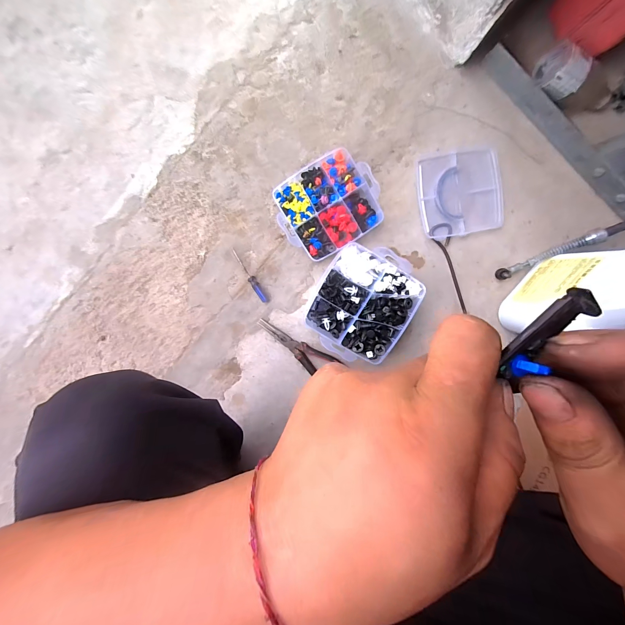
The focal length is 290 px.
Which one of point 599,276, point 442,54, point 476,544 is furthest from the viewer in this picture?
point 442,54

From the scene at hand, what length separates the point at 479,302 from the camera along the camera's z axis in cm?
56.7

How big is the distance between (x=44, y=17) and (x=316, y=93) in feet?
1.87

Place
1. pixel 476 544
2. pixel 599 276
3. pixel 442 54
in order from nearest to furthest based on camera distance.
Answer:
1. pixel 476 544
2. pixel 599 276
3. pixel 442 54

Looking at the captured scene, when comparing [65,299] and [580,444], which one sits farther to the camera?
[65,299]

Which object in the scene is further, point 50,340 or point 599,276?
point 50,340

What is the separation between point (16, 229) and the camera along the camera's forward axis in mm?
562

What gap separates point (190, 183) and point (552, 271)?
0.67 m

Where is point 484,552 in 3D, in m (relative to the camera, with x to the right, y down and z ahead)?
(0.056, 0.079, 0.094)

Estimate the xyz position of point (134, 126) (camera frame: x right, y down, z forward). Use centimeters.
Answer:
(-32.6, -34.2, 52.6)

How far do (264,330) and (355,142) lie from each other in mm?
395

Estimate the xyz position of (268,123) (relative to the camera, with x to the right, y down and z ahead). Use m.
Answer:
(-0.080, -0.342, 0.517)

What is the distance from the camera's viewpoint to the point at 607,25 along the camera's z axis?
1.465 ft

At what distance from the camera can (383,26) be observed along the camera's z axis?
0.50 metres

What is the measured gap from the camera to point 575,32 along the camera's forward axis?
0.47 meters

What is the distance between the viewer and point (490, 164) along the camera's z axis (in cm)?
53.6

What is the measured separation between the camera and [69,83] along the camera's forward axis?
54.3 cm

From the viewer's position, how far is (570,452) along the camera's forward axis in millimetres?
109

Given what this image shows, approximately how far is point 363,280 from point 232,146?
34.1cm

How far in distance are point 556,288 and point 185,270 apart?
0.65 metres

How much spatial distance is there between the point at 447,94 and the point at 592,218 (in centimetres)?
38.1

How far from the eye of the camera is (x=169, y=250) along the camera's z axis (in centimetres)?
53.6

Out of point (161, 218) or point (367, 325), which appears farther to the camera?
point (161, 218)
